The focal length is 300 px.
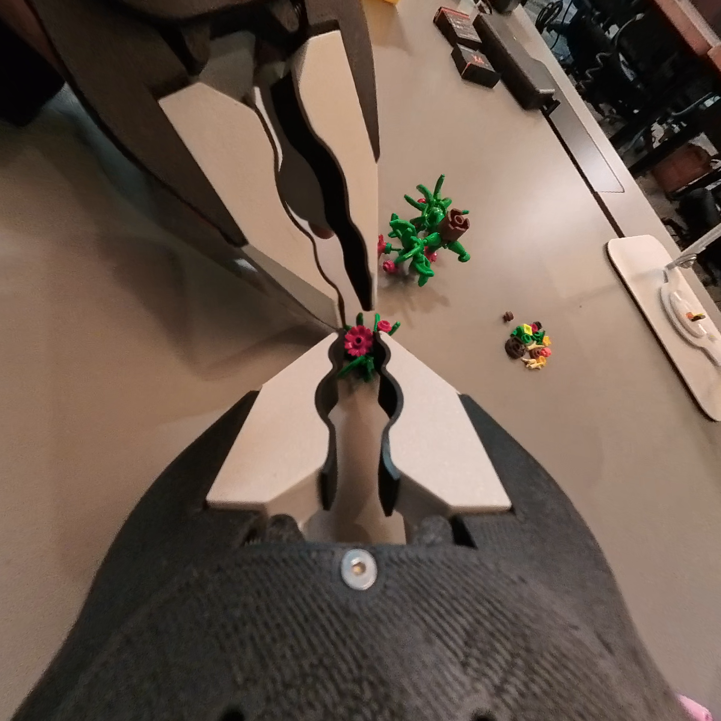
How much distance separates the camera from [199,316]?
14.3 cm

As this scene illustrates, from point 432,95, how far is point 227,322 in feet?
1.059

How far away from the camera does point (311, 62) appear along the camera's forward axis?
0.098 meters

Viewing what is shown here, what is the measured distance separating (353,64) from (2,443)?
17.8 cm

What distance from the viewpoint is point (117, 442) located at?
0.377 ft

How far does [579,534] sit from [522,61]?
0.548 metres

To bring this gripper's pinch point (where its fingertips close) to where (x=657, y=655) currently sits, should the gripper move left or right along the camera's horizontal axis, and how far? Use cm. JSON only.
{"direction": "right", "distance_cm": 18.2}

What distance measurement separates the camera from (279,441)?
0.078 m

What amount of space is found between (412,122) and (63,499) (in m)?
0.347

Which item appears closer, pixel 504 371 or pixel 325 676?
pixel 325 676

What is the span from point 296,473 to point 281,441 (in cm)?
1.1

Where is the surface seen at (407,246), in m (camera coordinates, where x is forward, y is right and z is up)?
(0.183, 0.029, 0.069)

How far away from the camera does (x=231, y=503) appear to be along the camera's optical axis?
6.4cm

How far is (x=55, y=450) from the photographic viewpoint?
0.352 feet

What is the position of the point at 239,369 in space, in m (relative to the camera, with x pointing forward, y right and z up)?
(0.142, -0.057, -0.004)

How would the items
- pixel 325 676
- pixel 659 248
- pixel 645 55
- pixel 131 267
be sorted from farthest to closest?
pixel 645 55
pixel 659 248
pixel 131 267
pixel 325 676

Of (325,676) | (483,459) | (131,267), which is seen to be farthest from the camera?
(131,267)

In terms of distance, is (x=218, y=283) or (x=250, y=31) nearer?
(x=250, y=31)

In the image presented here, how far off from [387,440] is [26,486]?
0.123m

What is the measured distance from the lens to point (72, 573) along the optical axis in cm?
9.9

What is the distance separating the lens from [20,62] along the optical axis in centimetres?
12.7

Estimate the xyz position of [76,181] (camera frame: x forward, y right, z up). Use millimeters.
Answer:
(140, -131, 83)

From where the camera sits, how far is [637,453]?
246mm

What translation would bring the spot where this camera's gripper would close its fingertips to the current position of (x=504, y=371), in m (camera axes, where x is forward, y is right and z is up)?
(0.062, 0.102, -0.022)

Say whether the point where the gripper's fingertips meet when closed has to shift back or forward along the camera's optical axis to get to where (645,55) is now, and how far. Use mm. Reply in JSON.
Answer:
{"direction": "forward", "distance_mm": 1025}

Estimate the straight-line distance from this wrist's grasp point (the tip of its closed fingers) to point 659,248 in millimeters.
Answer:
504
